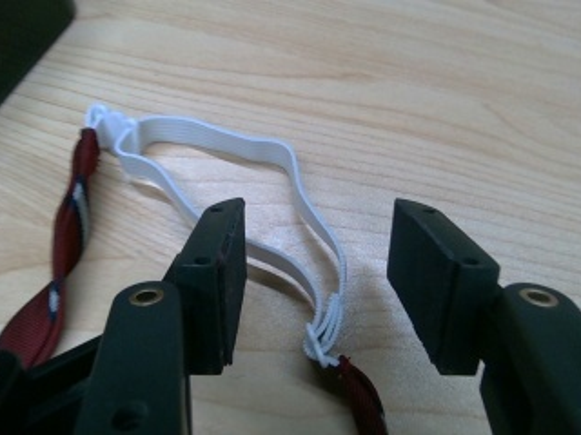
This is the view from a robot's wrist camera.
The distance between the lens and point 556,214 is 13.0 cm.
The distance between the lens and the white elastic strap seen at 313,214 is 12.2 cm.
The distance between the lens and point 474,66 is 15.7 cm.
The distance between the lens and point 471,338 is 7.4 cm.
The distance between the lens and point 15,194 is 12.9 cm.
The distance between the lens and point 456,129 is 14.3 cm.
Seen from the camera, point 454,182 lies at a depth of 13.4 cm.
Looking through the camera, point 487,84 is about 15.3 cm away.
